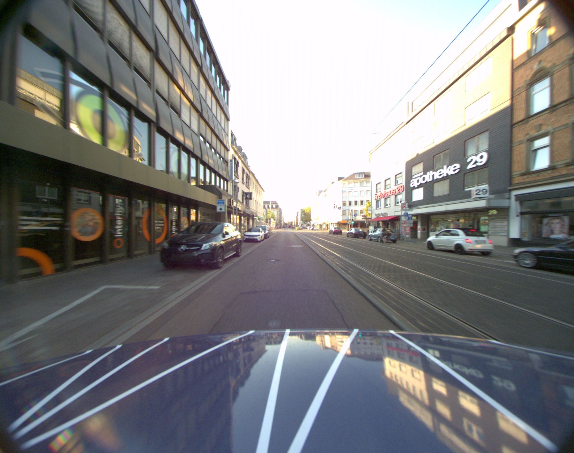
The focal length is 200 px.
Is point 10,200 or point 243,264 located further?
point 243,264

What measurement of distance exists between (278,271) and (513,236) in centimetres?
1839

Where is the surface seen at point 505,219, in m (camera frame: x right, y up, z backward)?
(16.37, 0.68, -15.20)

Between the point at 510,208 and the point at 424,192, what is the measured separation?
31.9ft

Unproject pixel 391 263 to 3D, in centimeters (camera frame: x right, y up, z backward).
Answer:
(436, -148, -850)

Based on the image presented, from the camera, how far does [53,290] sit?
16.6 ft

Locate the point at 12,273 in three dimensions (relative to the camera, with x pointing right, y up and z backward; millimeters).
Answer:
(-6634, -1083, -4856)

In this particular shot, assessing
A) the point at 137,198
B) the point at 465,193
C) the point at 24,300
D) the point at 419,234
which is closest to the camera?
the point at 24,300

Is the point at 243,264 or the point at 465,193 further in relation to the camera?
the point at 465,193

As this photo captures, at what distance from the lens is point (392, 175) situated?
31675mm

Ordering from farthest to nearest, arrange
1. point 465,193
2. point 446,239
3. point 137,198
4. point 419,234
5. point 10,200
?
point 419,234 → point 465,193 → point 446,239 → point 137,198 → point 10,200

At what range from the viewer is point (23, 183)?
565 centimetres

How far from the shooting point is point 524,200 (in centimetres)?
1386

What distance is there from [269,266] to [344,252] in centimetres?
565

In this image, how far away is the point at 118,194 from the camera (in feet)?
27.2

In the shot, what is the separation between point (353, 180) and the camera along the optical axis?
211 ft

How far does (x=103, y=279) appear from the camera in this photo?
6052 mm

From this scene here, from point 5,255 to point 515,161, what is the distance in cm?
2573

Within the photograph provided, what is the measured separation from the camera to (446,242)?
12.2 meters

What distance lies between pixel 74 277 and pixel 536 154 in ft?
83.4

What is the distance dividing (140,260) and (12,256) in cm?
436

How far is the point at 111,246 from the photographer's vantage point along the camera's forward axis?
7772 millimetres

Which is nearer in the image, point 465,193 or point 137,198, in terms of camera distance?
point 137,198
